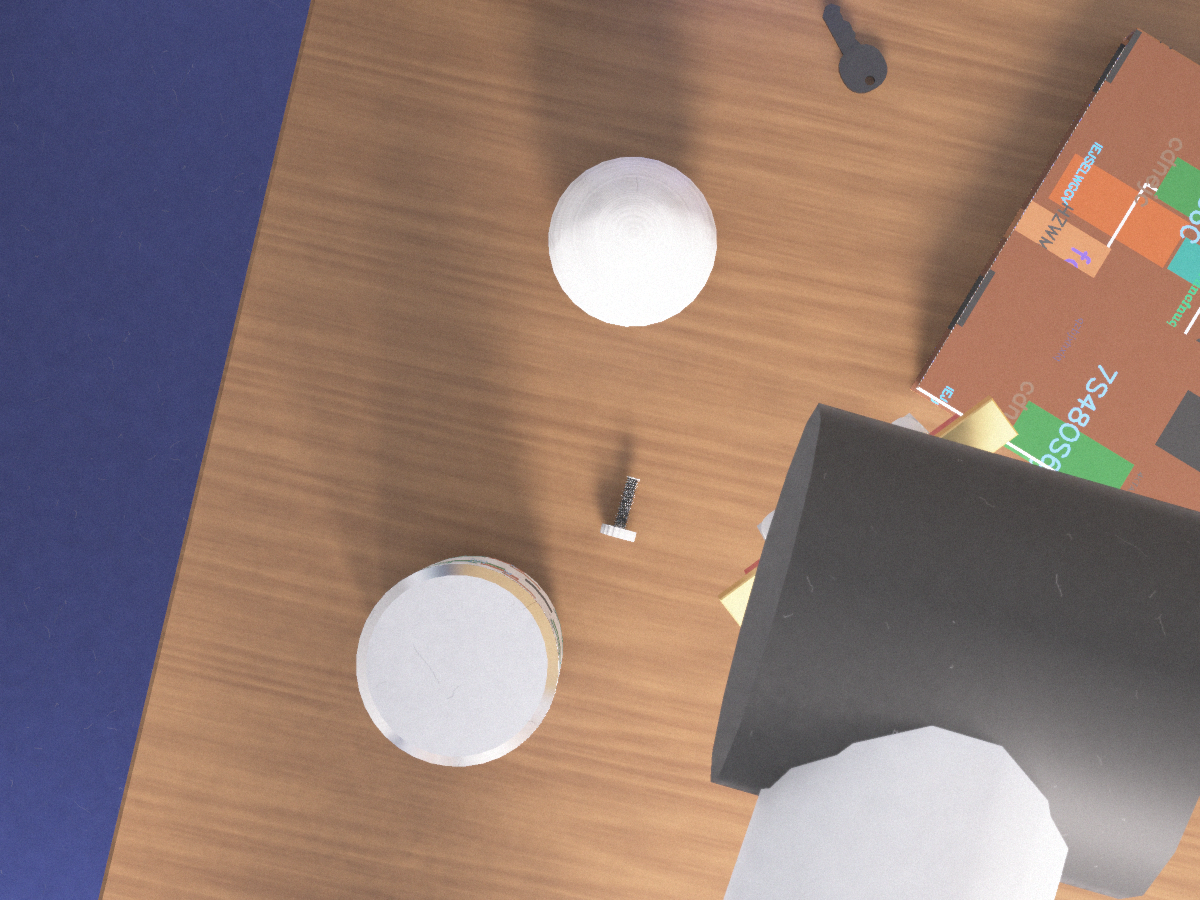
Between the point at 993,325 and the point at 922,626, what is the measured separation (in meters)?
0.391

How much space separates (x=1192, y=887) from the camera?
1.002m

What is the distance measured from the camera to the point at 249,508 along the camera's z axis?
100.5 cm

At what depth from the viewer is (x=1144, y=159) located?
3.213 ft

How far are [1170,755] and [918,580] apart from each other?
0.075 m

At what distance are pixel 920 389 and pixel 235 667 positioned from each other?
0.987ft

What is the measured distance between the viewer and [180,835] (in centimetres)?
100.3

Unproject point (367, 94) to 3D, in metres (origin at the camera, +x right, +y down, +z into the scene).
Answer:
(-0.095, -0.145, 1.007)

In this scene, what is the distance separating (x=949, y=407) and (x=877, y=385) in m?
0.031

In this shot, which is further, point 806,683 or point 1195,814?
point 1195,814

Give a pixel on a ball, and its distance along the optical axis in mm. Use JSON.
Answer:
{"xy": [632, 241], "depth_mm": 939}

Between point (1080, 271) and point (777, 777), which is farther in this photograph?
point (1080, 271)

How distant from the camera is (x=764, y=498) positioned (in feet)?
3.296

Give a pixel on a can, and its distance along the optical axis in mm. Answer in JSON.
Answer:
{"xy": [460, 660], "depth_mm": 894}

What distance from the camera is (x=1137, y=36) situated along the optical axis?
0.980 meters

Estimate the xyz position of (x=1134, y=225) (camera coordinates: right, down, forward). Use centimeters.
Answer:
(21.3, -8.9, 97.9)

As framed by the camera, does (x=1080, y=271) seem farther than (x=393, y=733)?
Yes

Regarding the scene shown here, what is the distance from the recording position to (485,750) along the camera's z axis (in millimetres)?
893

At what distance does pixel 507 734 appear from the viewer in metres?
0.893
